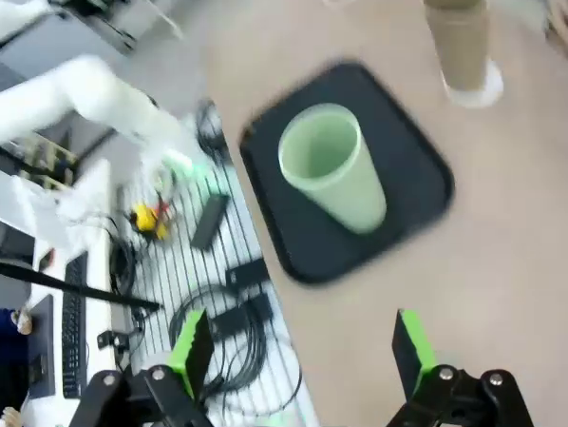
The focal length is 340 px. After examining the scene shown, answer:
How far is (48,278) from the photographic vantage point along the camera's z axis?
469mm

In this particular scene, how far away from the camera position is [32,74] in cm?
296.2

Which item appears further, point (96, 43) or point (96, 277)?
point (96, 43)

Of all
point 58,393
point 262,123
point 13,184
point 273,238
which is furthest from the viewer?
point 13,184

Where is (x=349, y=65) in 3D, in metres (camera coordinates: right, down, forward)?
(0.115, -0.263, 0.561)

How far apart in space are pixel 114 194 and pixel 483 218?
105.2 cm

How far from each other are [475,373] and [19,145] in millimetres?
3852

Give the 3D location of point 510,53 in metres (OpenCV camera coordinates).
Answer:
(0.362, -0.258, 0.421)

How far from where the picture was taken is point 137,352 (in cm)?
76.7

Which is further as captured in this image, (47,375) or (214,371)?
(47,375)

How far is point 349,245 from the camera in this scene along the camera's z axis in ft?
1.49

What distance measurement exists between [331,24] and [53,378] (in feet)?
4.00

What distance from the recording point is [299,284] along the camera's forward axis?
0.46 m

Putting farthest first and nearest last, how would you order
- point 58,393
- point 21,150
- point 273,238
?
1. point 21,150
2. point 58,393
3. point 273,238

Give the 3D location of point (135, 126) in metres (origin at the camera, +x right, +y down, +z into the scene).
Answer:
(-0.347, -0.203, 0.733)

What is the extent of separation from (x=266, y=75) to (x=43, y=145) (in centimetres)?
345.9

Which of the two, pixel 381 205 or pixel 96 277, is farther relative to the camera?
pixel 96 277

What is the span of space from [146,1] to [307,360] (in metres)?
3.81

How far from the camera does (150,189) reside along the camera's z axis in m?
0.89

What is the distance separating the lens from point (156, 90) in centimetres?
265.6

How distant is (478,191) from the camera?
392 millimetres

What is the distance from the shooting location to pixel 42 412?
781 millimetres

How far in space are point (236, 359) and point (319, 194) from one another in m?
0.44
